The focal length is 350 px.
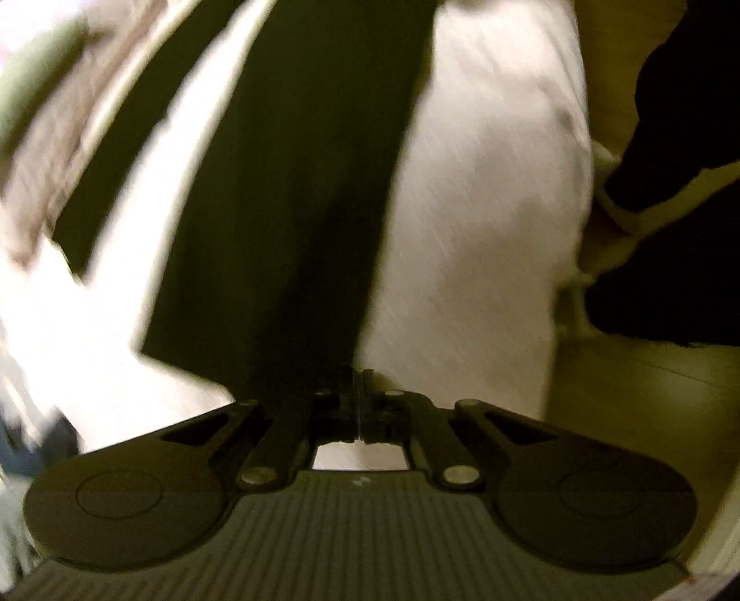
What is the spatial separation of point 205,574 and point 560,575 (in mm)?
53

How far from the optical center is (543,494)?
0.053 metres

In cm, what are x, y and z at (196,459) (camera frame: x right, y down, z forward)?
(-3.9, 3.3, 6.4)

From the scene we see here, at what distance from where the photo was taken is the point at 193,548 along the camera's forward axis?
4.0 cm

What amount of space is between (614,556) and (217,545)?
0.064 metres

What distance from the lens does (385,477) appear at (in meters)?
0.065

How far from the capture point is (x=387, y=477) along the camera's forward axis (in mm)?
65

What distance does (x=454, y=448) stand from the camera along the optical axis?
7.4cm

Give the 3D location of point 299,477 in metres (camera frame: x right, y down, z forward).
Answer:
(-0.015, 0.035, 0.064)

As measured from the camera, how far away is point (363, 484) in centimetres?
6.2

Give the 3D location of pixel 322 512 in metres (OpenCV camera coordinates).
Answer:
(-0.009, 0.036, 0.054)

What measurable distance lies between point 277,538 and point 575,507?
5.3cm

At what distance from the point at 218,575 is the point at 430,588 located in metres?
0.031

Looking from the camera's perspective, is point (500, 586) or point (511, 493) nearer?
point (500, 586)

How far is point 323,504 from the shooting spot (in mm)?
56

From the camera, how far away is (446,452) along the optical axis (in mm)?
73

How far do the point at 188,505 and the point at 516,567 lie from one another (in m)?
0.057

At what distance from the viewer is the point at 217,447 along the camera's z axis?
0.071m
